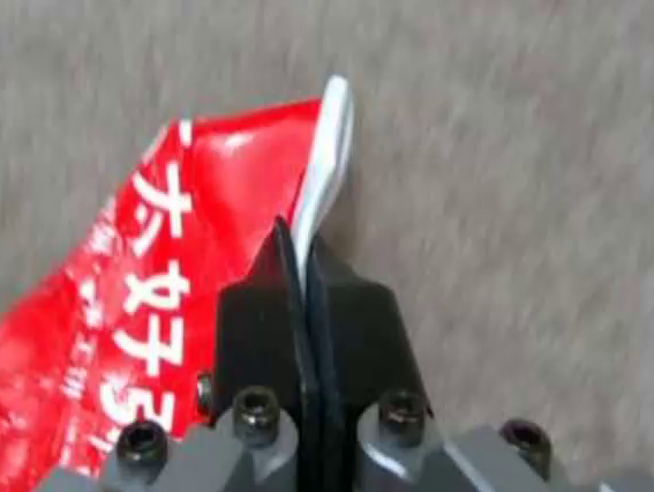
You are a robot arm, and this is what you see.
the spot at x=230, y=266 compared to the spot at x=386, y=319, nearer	the spot at x=386, y=319
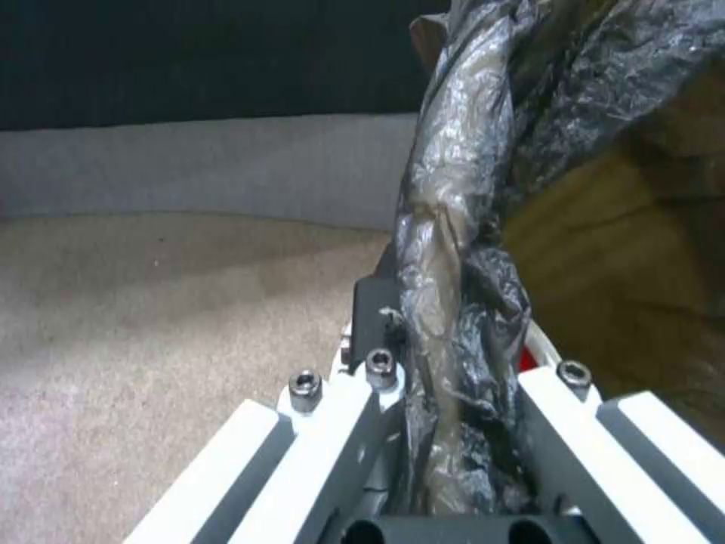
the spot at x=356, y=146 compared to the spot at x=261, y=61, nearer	the spot at x=261, y=61
